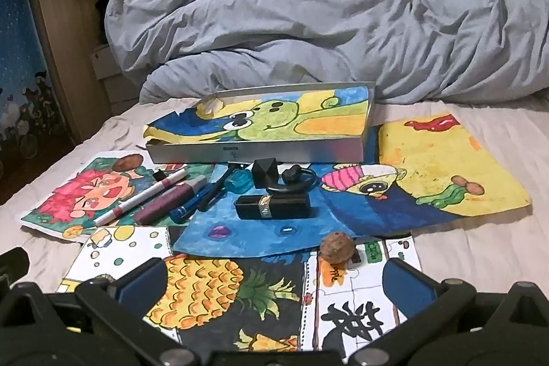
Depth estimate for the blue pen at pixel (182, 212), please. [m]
Estimated at 0.376 metres.
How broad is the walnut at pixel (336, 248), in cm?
Roughly 2.7 centimetres.
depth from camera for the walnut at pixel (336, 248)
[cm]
Looks like 25.8 centimetres.
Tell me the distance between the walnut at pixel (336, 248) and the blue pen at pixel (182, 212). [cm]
I'd say 19.9 centimetres.
